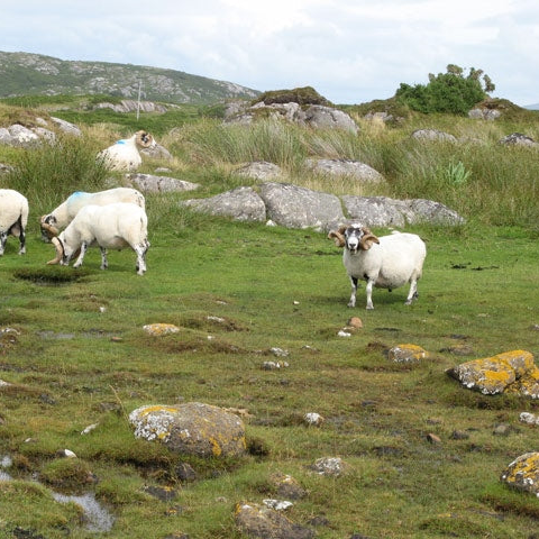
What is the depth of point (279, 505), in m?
7.035
